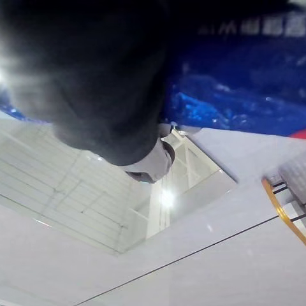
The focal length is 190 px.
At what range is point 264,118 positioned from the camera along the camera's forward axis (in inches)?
3.06

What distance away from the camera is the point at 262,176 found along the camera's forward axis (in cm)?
54.2

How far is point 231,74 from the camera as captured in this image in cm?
7.2

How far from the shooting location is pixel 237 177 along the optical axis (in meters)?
0.547

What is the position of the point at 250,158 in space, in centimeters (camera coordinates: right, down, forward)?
(26.0, 1.4, 50.9)

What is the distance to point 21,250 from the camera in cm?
70.8

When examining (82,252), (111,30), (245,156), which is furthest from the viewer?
(82,252)

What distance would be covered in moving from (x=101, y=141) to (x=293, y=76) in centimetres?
7.1

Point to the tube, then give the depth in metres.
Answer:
[273, 89], 0.071 metres

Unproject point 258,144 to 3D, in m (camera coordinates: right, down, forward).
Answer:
(0.266, -0.022, 0.483)

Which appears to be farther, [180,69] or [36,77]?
[180,69]

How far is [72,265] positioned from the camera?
0.751 m

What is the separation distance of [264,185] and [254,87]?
20.72 inches

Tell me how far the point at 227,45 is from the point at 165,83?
0.025 m

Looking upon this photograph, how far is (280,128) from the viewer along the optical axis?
7.9 centimetres

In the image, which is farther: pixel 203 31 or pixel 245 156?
pixel 245 156

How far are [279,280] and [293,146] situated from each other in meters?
0.741

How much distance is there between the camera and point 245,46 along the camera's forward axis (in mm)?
66
